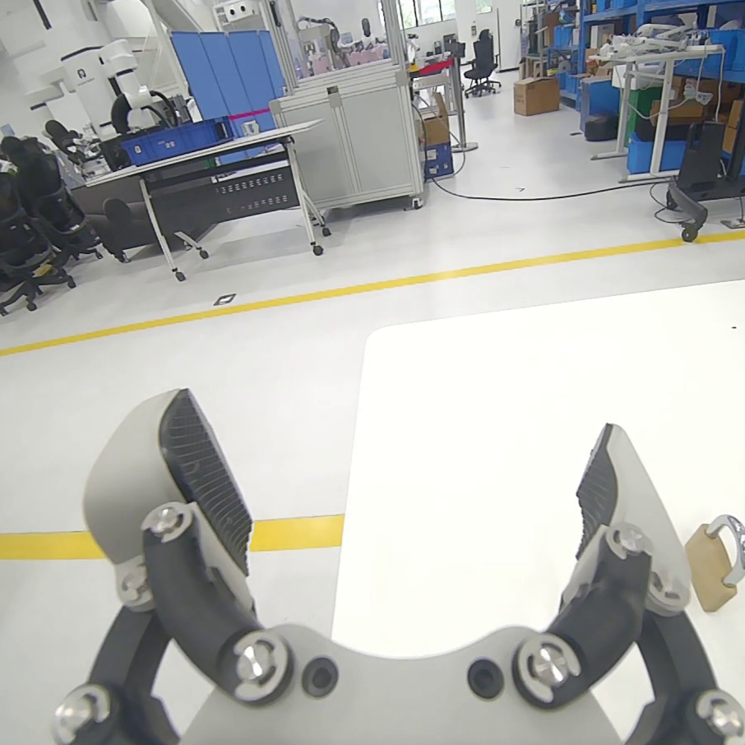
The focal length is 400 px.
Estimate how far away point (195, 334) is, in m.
2.204
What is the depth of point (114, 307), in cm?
273.8
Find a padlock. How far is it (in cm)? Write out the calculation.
Pixel: (716, 579)
Opposite edges: (713, 520), (729, 600)
Size in pixels = √((729 - 713)² + (600 - 520)²) = 82 px
Actual size ≈ 4.6 cm
Depth = focal length × actual size / size in pixels = 400 × 4.6 / 82 = 22.4 cm
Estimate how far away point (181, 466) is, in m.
0.090
